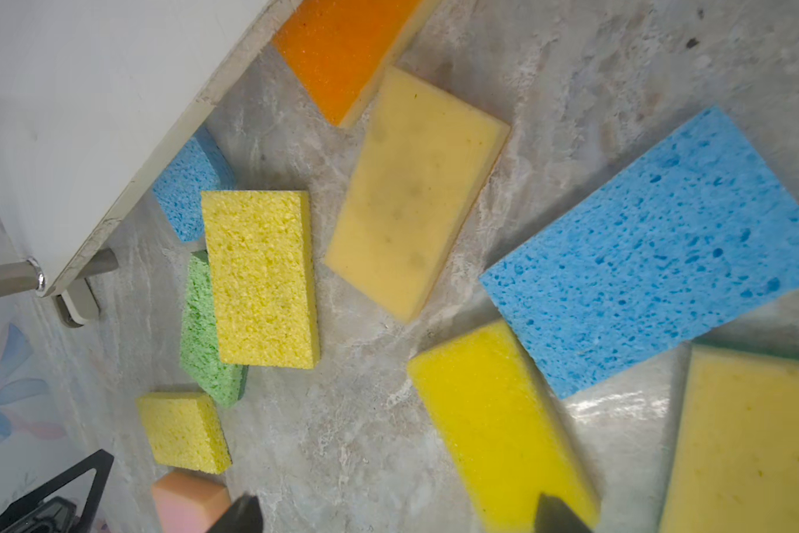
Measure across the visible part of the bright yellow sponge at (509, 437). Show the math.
Real size: about 7.1 cm
Edge pixels: (455, 465), (559, 413)
Size in pixels = sqrt((559 - 455)^2 + (465 - 413)^2) = 116 px
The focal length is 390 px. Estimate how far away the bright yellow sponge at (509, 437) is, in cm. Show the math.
Distance = focal length * real size / size in pixels = 390 * 7.1 / 116 = 23.9 cm
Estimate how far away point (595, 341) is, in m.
0.19
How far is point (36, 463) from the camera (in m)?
0.61
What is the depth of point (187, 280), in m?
0.34
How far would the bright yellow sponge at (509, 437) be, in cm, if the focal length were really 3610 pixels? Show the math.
Distance = focal length * real size / size in pixels = 3610 * 7.1 / 116 = 221.0 cm
